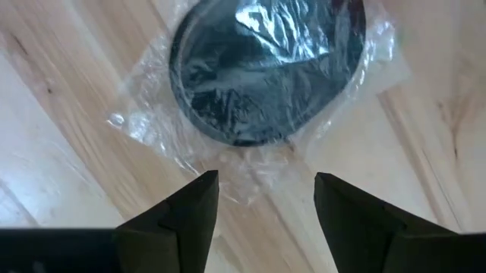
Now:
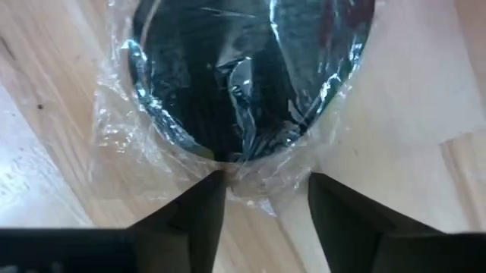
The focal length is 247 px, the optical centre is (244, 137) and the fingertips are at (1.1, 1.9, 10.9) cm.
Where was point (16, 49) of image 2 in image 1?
[28, 47]
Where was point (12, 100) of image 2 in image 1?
[28, 88]
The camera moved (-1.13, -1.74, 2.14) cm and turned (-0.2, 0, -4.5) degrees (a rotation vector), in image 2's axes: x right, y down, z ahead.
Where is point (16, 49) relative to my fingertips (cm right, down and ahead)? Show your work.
In image 1: (28, 47)
Lens distortion: small
Without the rotation = (28, 47) rotated by (0.2, 0, 4.5) degrees = (35, 29)
Shift in y = 29 - 49 = -20 px
Pixels from centre = 29 - 137 = -108 px
Depth = (focal length · move down - pixels from centre · move ahead) / shift = (247 · (-1.74) - (-108) · 2.14) / (-20) = (-429.78 - (-231.12)) / (-20) = -198.66 / (-20) = 9.9 cm
Right of the camera = (x - centre x) · depth / focal length = (16 - 244) · 9.9 / 247 = -9.1 cm
Down from the camera = (y - centre y) · depth / focal length = (49 - 137) · 9.9 / 247 = -3.5 cm
Offset = (right, down, depth) - fingertips = (-9.1, -3.5, 9.9) - (1.1, 1.9, 10.9) = (-10.2, -5.4, -1.0) cm
If I closed now, would that point be between the fingertips? no
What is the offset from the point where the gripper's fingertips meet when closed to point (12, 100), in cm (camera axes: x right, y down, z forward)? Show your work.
In image 1: (28, 88)
Lens distortion: small
Without the rotation = (28, 88) rotated by (0.2, 0, 4.5) degrees = (32, 70)
Shift in y = 70 - 100 = -30 px
Pixels from centre = 70 - 137 = -67 px
Depth = (focal length · move down - pixels from centre · move ahead) / shift = (247 · (-1.74) - (-67) · 2.14) / (-30) = (-429.78 - (-143.38)) / (-30) = -286.4 / (-30) = 9.5 cm
Right of the camera = (x - centre x) · depth / focal length = (12 - 244) · 9.5 / 247 = -8.9 cm
Down from the camera = (y - centre y) · depth / focal length = (100 - 137) · 9.5 / 247 = -1.4 cm
Offset = (right, down, depth) - fingertips = (-8.9, -1.4, 9.5) - (1.1, 1.9, 10.9) = (-10.0, -3.3, -1.4) cm
If I closed now, would that point be between the fingertips? no
